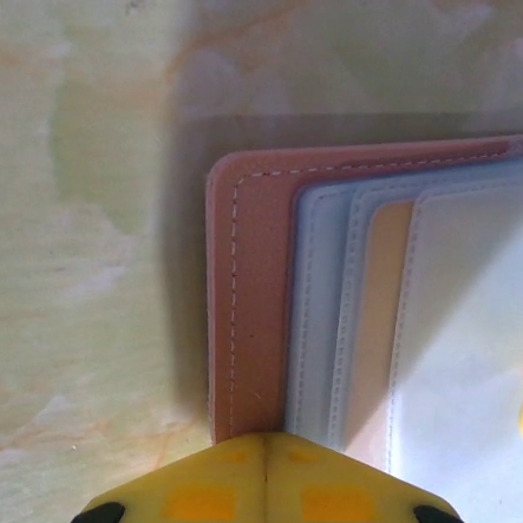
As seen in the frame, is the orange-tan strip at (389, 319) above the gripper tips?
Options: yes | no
yes
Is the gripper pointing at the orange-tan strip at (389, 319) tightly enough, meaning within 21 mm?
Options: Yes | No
No
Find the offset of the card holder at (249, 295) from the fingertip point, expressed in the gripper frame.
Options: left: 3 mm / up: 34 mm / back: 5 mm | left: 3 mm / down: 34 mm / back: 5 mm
left: 3 mm / up: 34 mm / back: 5 mm
